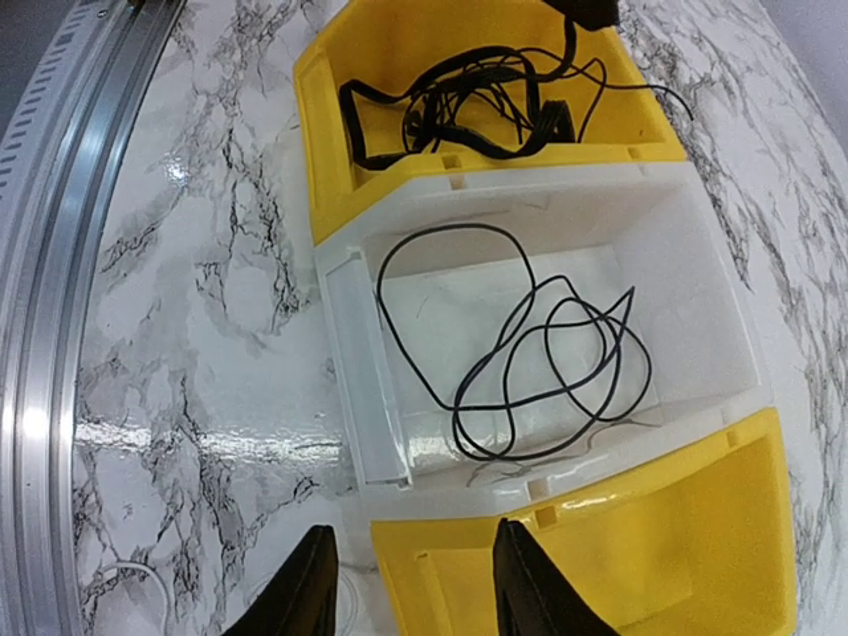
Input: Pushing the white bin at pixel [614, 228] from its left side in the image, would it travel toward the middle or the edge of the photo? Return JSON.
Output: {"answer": "the edge"}
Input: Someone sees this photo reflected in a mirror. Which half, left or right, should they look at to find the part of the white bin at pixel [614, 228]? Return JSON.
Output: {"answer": "left"}
